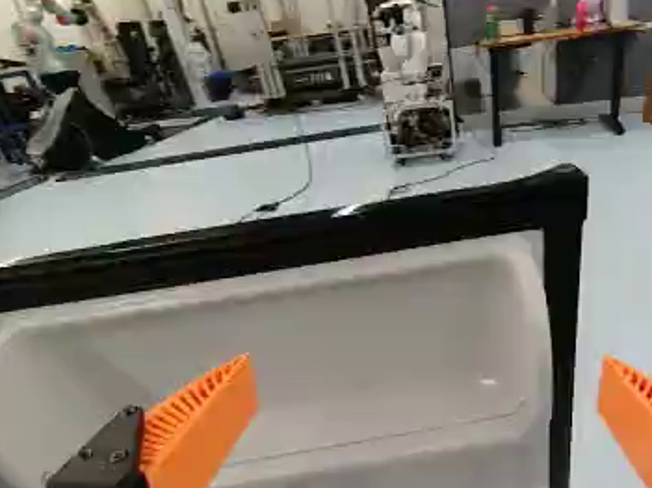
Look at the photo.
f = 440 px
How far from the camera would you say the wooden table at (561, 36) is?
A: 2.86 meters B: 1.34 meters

A

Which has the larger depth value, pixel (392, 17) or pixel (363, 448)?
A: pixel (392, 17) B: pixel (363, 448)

A

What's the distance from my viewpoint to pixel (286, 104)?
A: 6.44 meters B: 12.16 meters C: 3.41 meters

A

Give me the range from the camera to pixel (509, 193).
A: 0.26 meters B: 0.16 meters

A

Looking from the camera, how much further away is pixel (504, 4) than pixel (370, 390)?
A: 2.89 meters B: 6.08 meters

A

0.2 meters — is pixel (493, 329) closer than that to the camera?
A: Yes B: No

B

